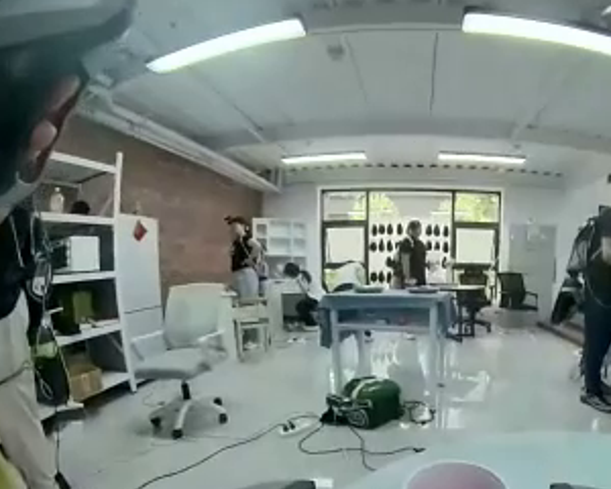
Between the point at (497, 109) and the point at (186, 161), the lens is nearest to the point at (497, 109).
Seen from the camera, of the point at (286, 377) and the point at (216, 82) the further one is the point at (216, 82).
Between the point at (363, 121) and the point at (363, 68), the one closer to the camera is the point at (363, 68).
From the viewpoint of this photo, the point at (379, 186) is 5.47 metres away.
distance from the point at (363, 121) to the point at (379, 186) is roughly 1.66 metres
The real-world distance between the point at (497, 109) and the point at (186, 161) is approximately 4.03 metres.
